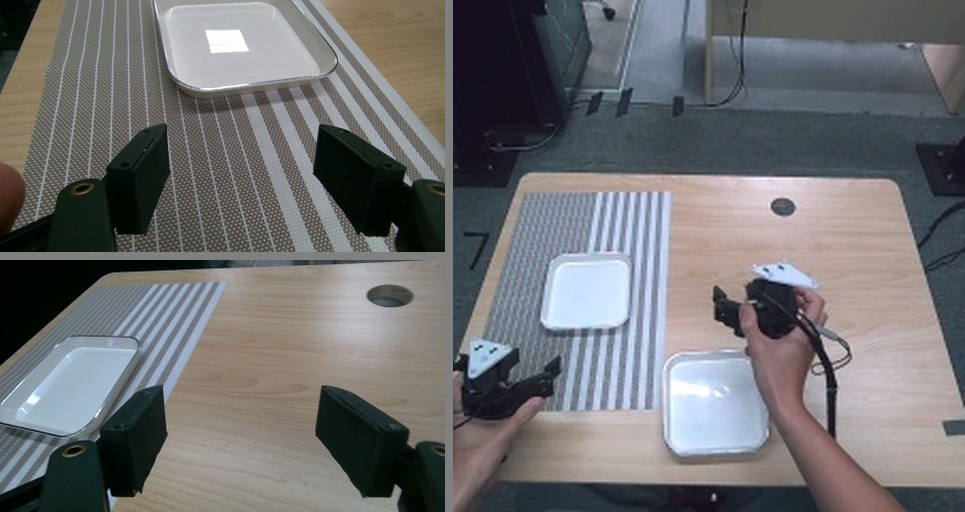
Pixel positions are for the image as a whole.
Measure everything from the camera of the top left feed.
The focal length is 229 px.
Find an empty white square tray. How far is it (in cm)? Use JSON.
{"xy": [252, 87], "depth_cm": 18.2}
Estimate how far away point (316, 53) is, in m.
0.228
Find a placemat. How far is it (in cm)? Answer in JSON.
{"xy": [221, 168], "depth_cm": 15.3}
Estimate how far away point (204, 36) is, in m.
0.228
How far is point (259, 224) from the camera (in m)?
0.136
